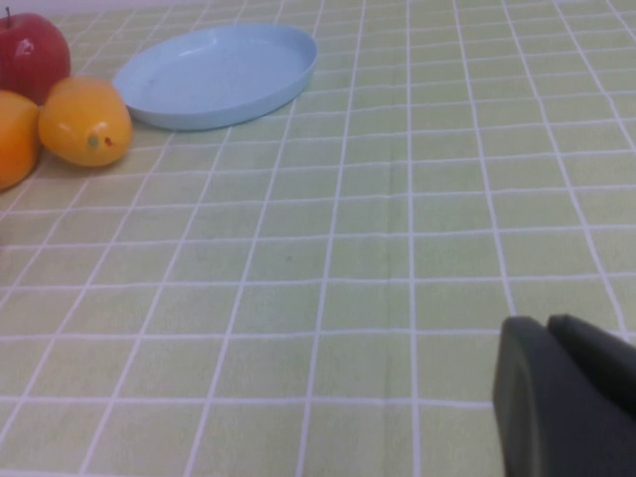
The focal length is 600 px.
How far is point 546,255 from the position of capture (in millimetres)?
325

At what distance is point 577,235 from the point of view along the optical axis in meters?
0.335

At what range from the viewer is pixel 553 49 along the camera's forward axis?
1.720 ft

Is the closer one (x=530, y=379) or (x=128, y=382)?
(x=530, y=379)

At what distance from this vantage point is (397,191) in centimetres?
38.8

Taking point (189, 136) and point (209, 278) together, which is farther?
point (189, 136)

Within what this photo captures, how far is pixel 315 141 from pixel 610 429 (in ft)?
1.271

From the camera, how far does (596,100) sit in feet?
1.469

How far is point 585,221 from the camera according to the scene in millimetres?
344

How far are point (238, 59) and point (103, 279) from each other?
306mm

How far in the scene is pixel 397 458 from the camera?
0.244 m

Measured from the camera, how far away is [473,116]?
1.479 ft

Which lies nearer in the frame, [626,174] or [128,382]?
[128,382]

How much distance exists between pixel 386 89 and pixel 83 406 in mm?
346

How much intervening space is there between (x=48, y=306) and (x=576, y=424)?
31.9 centimetres

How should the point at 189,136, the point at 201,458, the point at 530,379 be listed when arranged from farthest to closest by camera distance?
the point at 189,136, the point at 201,458, the point at 530,379

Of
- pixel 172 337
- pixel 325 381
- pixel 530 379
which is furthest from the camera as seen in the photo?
pixel 172 337

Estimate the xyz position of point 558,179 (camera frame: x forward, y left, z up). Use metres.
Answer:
(0.377, -0.156, 0.041)

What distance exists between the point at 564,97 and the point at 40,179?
1.309 ft

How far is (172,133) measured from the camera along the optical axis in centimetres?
48.5

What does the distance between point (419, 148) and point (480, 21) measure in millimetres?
243

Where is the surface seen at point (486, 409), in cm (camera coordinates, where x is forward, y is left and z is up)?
(25.7, -7.5, -7.0)

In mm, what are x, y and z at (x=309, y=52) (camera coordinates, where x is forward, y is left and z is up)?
(543, 0, 175)
